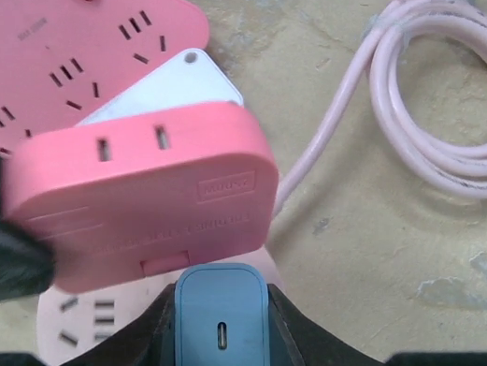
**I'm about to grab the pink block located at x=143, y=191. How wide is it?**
5.7 cm

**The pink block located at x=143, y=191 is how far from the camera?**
8.7 cm from the camera.

